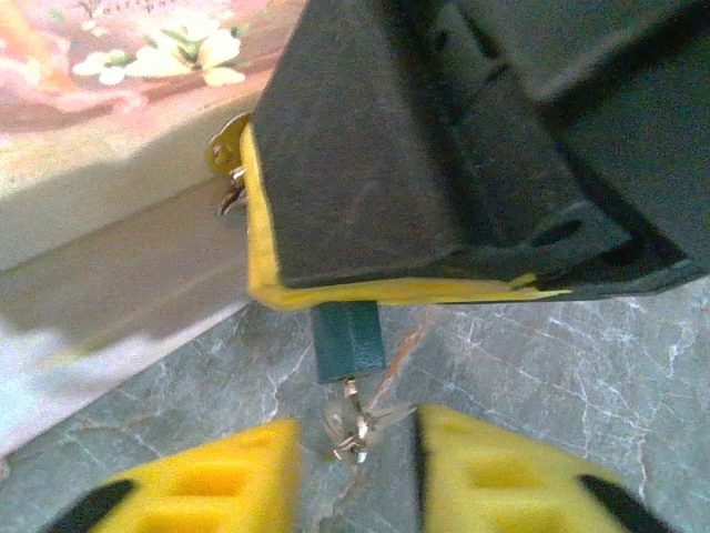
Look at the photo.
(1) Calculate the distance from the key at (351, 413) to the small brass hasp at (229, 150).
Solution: ~3.4 inches
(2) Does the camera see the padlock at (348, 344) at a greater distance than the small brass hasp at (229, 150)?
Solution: Nope
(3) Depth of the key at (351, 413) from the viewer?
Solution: ~5.5 inches
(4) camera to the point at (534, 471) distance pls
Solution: ~2.6 inches
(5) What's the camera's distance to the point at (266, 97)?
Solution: ~3.1 inches
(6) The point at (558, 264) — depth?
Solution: ~2.3 inches
